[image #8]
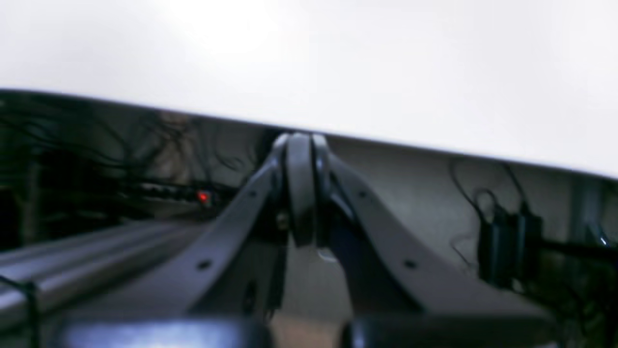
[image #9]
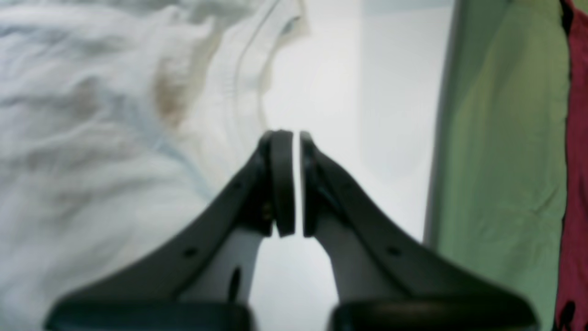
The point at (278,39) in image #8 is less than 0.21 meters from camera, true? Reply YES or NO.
YES
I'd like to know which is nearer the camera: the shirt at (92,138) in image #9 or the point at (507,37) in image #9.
The shirt at (92,138) in image #9 is in front.
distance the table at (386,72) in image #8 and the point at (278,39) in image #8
Estimated: 0.071 meters.
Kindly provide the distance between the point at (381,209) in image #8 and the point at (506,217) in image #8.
~1.044 meters
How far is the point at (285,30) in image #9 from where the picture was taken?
Approximately 0.213 meters.
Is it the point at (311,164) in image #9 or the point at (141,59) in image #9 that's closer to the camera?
The point at (311,164) in image #9.
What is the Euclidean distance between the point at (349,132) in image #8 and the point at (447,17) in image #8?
0.095 meters or so.
